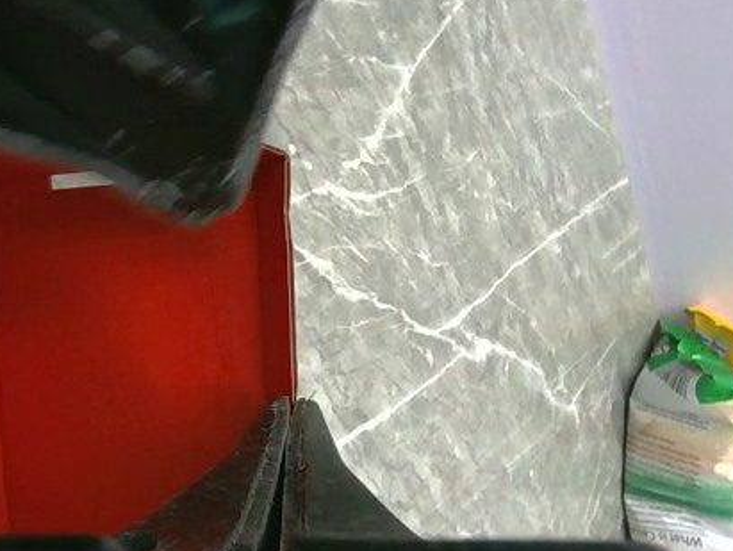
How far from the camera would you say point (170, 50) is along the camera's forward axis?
3.58 inches

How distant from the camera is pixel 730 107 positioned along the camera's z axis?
54.3 centimetres

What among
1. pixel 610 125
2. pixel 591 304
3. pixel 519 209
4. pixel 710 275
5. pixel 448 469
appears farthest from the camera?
pixel 710 275

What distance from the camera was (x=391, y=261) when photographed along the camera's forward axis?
13.15 inches

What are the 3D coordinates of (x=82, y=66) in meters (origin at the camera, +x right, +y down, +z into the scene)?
(-0.036, -0.027, 0.089)

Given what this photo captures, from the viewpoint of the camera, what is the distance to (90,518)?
162 mm

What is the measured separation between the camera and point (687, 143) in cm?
57.3

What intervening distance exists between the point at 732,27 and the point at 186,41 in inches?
20.57

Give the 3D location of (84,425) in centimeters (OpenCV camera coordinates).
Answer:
(-6.8, 3.6, 16.2)

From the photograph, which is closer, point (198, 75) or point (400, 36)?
point (198, 75)

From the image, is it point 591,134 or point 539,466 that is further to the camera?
point 591,134

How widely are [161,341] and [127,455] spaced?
2.9 cm

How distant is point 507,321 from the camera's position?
1.392ft

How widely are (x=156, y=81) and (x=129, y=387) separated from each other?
8.7cm

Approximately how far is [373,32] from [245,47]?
249mm

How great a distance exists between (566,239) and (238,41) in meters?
0.431

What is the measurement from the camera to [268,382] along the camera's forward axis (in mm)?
149

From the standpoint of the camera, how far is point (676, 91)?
55.5 cm

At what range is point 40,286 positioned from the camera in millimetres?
167

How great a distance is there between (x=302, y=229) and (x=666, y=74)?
0.387m

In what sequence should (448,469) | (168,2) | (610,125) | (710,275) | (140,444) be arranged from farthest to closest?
(710,275) → (610,125) → (448,469) → (140,444) → (168,2)

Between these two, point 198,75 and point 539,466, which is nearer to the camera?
point 198,75

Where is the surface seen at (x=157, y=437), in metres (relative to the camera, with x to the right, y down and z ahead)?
(-0.048, 0.038, 0.157)
